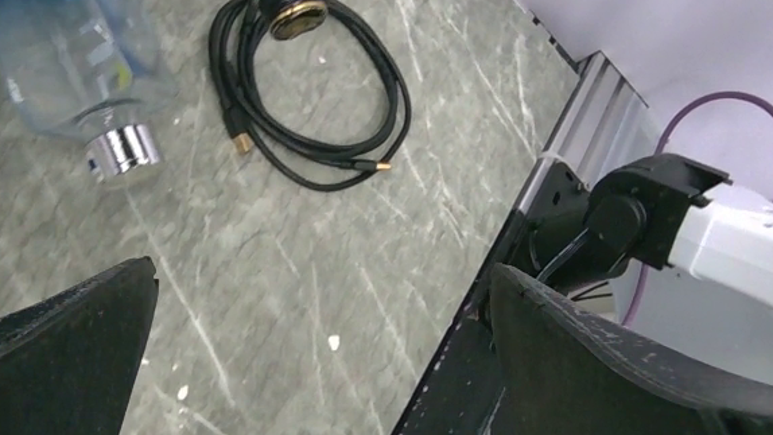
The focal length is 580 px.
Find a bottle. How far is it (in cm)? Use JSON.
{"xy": [70, 34], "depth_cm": 26.8}
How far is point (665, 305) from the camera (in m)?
0.602
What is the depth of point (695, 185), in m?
0.398
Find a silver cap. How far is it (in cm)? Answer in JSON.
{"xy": [121, 150], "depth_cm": 27.4}
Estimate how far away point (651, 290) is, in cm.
59.6
